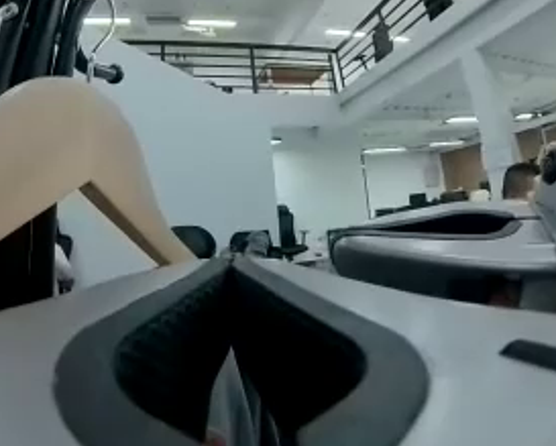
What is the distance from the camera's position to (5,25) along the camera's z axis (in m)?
0.10

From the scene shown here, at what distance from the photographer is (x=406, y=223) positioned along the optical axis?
162 millimetres

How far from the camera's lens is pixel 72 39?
143 millimetres

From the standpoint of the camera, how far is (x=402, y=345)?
67 millimetres

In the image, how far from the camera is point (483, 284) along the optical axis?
11.1 cm

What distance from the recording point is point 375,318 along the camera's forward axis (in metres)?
0.08

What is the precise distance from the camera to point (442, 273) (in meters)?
0.12

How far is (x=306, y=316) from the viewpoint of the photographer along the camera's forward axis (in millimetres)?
85

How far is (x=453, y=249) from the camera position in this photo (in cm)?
12.4
